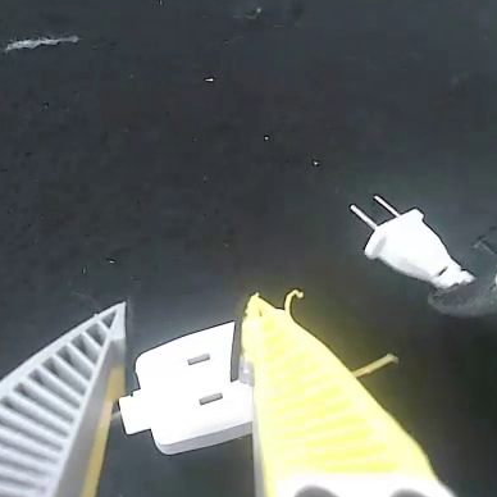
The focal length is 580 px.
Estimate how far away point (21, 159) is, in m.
0.23
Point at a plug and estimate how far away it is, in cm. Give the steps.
Pixel: (402, 241)
Edge pixels: (399, 272), (422, 214)
Size in the image = √((422 - 399)² + (272 - 214)²) = 62 px
Physical size ≈ 2.1 cm
Distance from the camera = focal length × physical size / size in the image = 580 × 2.1 / 62 = 19.6 cm
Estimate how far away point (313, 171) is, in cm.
23.3
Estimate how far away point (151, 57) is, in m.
0.27
